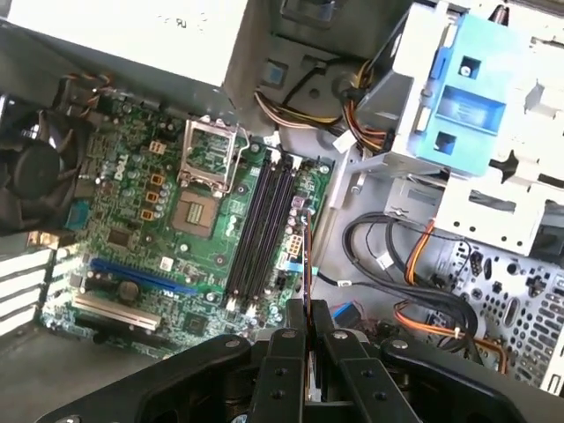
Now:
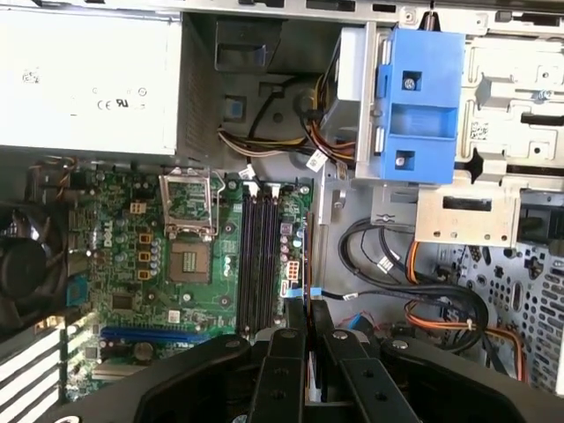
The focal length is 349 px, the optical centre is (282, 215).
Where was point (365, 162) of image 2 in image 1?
[404, 138]
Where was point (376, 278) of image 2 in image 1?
[373, 272]
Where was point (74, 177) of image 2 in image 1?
[102, 101]
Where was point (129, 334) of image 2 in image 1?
[118, 270]
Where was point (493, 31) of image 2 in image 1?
[559, 40]
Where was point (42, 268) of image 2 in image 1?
[53, 179]
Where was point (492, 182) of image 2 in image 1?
[521, 187]
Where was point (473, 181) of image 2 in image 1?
[503, 182]
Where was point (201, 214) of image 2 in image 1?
[218, 169]
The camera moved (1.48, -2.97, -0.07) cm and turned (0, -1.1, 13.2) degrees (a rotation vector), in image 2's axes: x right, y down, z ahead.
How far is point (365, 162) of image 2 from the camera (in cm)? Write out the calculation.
Match in image 1: (404, 138)
Lens distortion: small
Without the rotation = (404, 138) rotated by (0, 1.1, -13.2) degrees = (391, 111)
Shift in y = 111 - 162 = -51 px
Pixels from centre = 111 - 215 = -104 px
Depth = (focal length · move down - pixels from centre · move ahead) / shift = (349 · (-2.97) - (-104) · (-0.07)) / (-51) = (-1036.53 - 7.28) / (-51) = -1043.81 / (-51) = 20.5 cm
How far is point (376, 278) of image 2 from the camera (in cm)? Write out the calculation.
Match in image 1: (373, 272)
Lens distortion: small
Without the rotation = (373, 272) rotated by (0, 1.1, -13.2) degrees = (391, 249)
Shift in y = 249 - 278 = -29 px
Pixels from centre = 249 - 215 = 34 px
Depth = (focal length · move down - pixels from centre · move ahead) / shift = (349 · (-2.97) - 34 · (-0.07)) / (-29) = (-1036.53 - (-2.38)) / (-29) = -1034.15 / (-29) = 35.7 cm
